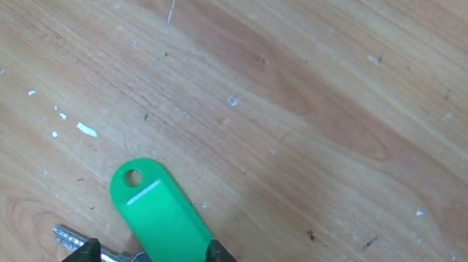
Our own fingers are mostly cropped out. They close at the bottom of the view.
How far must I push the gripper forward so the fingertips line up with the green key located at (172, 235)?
8 mm

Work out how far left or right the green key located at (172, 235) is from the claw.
7 mm right

